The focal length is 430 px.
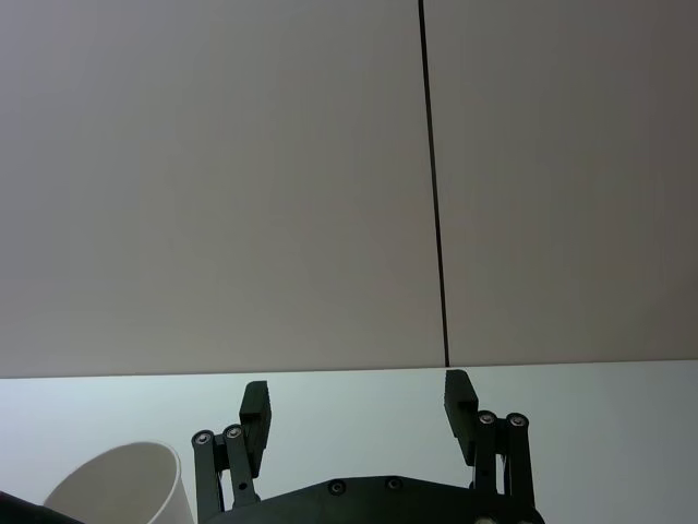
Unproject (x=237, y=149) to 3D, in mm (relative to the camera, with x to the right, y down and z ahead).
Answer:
(-111, -114, 431)

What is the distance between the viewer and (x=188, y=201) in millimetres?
464

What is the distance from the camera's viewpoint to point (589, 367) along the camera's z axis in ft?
1.542

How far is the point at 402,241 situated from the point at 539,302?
15.8 cm

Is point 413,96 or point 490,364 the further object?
point 490,364

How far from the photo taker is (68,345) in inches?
23.00

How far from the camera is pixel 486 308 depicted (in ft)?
1.519

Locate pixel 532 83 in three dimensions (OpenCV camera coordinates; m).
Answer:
(0.158, -0.152, 0.363)

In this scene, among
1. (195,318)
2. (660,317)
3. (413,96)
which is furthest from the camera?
(195,318)

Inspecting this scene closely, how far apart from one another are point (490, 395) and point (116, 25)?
521 millimetres

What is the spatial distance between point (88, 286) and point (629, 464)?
611mm

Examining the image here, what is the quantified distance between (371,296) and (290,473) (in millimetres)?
195

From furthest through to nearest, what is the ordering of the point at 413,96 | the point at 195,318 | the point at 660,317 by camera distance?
the point at 195,318
the point at 660,317
the point at 413,96

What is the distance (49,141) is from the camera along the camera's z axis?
458 mm

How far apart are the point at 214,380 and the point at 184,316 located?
9.1cm

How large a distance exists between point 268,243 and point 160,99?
0.585 ft

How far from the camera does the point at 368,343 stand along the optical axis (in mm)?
506

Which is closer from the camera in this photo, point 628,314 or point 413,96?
point 413,96

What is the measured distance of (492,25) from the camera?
0.350 metres

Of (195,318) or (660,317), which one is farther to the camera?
(195,318)

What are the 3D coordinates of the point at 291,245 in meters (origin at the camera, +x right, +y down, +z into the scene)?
(-0.060, -0.019, 0.467)

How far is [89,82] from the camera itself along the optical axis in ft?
1.392

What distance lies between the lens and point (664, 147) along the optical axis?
36.6cm
